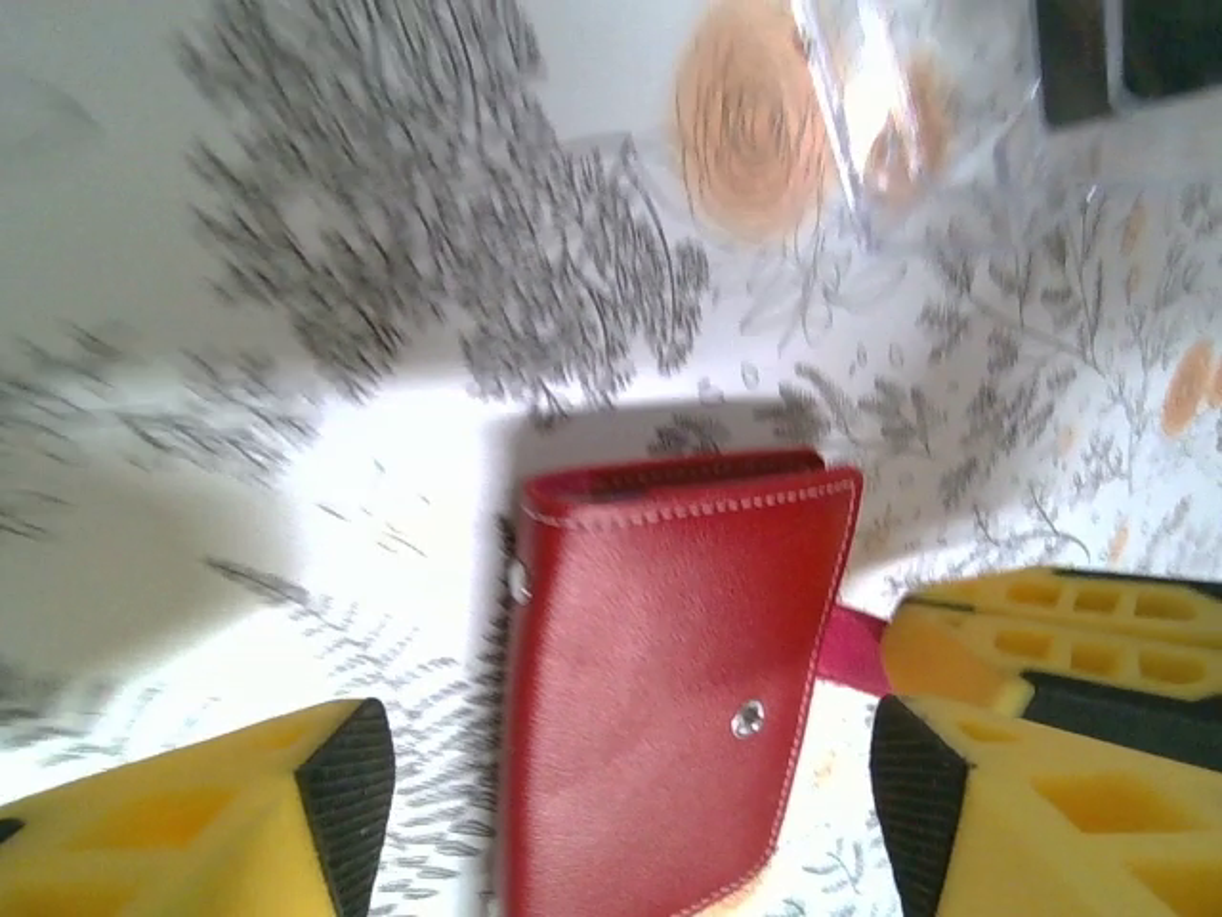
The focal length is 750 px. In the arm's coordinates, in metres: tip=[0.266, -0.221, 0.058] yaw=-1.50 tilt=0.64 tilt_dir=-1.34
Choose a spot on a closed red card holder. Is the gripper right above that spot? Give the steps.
Closed red card holder: at (669, 667)
Going straight down, the gripper lands at: (498, 609)
Offset right in the image ≈ 0.029 m
Offset up in the image ≈ -0.019 m
Image right, in the arm's axes = (cos(yaw), sin(yaw)) = (cos(-1.50), sin(-1.50)) = (0.071, -0.997)
Image up, in the arm's axes = (-sin(yaw), cos(yaw)) = (0.997, 0.071)
Move = offset right × image right + offset up × image up = 0.029 × (0.071, -0.997) + (-0.019) × (0.997, 0.071) = (-0.017, -0.030) m
Target = tip + move = (0.266, -0.221) + (-0.017, -0.030) = (0.249, -0.251) m
Length of the move = √((-0.017)² + (-0.030)²) = 0.034 m
Lined up (within 0.02 m)? 0.034 ≥ 0.02, so no
